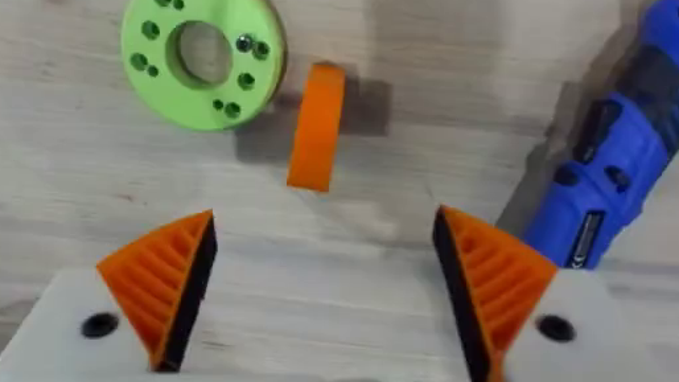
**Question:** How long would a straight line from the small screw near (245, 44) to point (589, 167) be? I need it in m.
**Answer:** Straight line: 0.198 m.

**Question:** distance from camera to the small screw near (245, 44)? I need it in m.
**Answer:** 0.254 m from the camera.

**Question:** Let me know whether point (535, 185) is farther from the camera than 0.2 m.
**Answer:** yes

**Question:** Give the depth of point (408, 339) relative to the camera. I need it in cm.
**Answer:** I'd say 37.2 cm.

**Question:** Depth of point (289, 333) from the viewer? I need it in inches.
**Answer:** It's 14.7 in away.

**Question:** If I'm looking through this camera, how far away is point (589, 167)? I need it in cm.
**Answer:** The depth is 27.2 cm.

